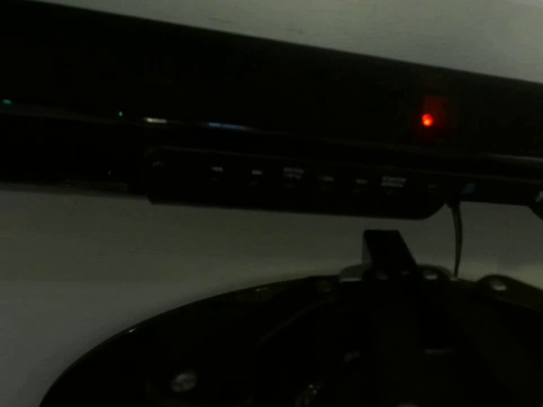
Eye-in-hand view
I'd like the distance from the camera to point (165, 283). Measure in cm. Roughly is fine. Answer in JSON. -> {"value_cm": 25}
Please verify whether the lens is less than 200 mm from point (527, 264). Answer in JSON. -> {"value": false}
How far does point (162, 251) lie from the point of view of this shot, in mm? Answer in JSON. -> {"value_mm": 246}
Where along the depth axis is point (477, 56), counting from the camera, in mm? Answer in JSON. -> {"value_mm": 223}
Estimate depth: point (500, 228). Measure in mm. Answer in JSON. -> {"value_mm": 268}
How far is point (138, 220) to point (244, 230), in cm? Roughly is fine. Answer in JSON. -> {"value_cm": 6}
